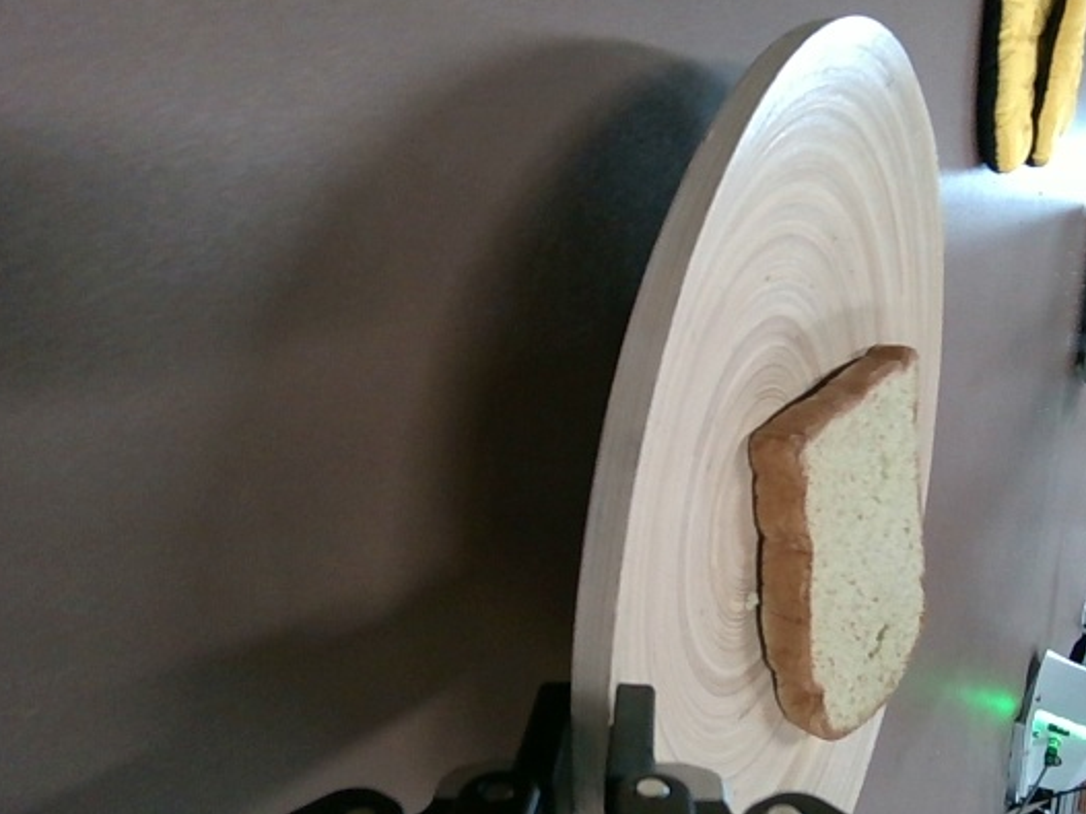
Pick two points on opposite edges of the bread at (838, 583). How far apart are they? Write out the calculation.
Real size ≈ 14.4 cm
Edges: (832, 371), (843, 735)
Apparent size = √((843 − 832)² + (735 − 371)²) = 364 px
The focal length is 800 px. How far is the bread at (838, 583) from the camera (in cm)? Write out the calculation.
Distance = focal length × real size ÷ apparent size = 800 × 14.4 ÷ 364 = 31.6 cm
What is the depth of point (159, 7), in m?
0.126
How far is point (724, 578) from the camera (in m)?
0.271
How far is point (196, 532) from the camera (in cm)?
14.3
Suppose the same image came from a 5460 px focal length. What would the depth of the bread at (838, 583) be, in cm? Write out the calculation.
Distance = focal length × real size ÷ apparent size = 5460 × 14.4 ÷ 364 = 216.0 cm
